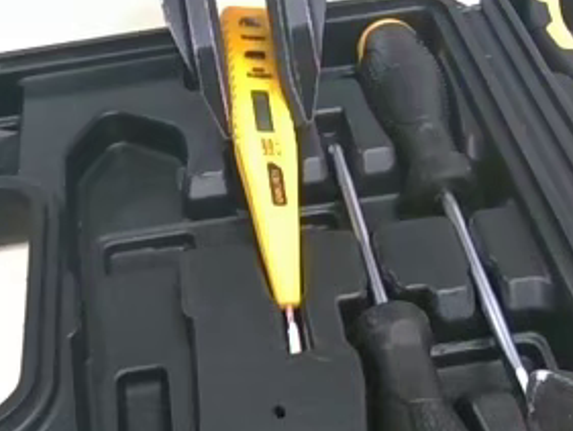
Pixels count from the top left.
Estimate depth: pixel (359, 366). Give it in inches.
about 8 in
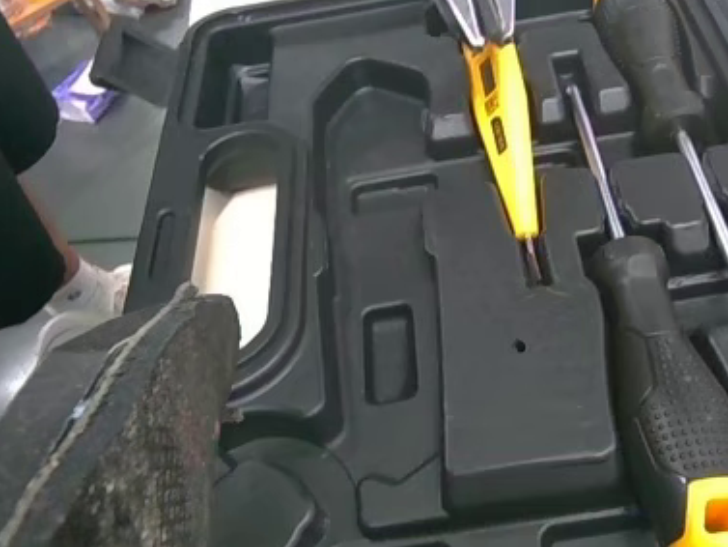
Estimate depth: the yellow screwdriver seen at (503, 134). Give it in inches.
about 9 in
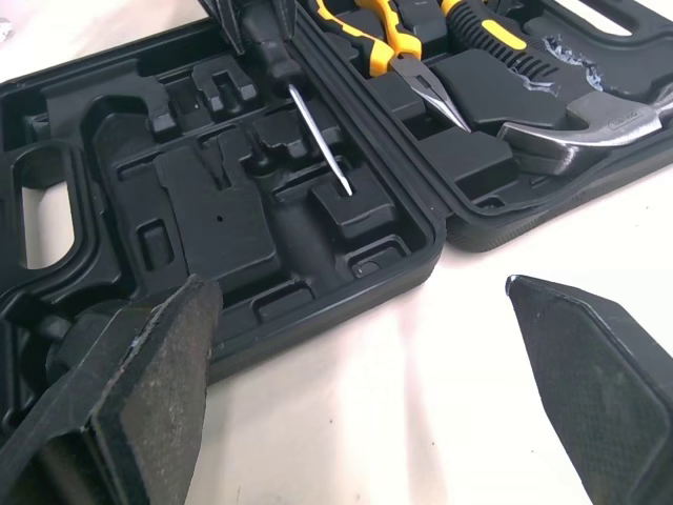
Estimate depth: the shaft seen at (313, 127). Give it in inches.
about 8 in
